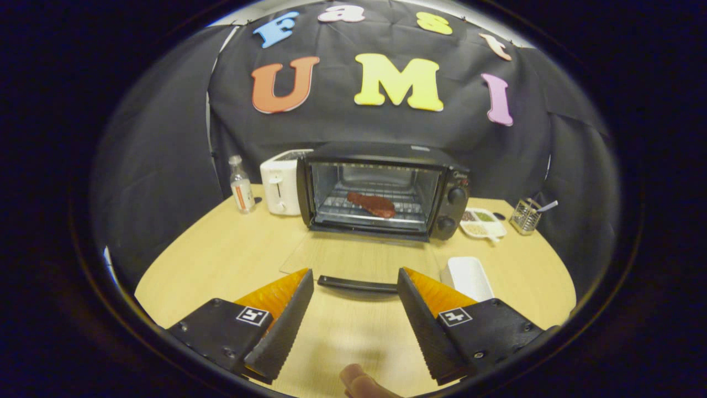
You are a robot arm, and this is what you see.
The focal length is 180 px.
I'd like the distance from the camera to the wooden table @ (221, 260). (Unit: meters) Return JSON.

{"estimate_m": 0.275}

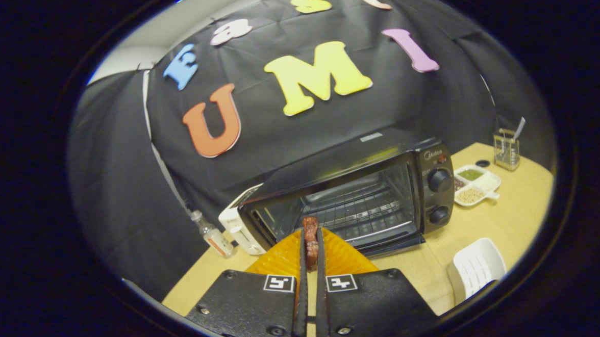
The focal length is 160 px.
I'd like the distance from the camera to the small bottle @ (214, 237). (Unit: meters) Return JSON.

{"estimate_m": 0.368}

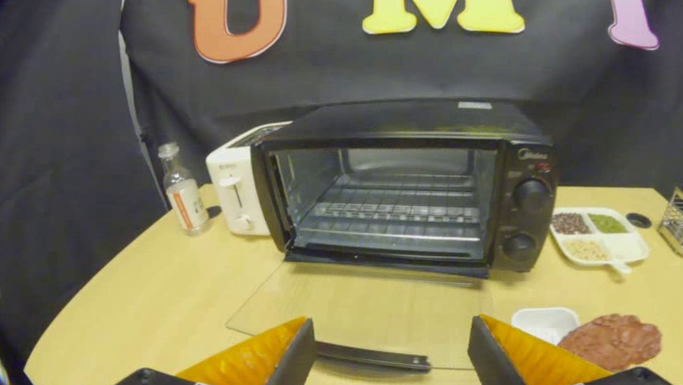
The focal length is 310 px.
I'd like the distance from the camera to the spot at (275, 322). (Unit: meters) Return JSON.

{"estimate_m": 0.330}

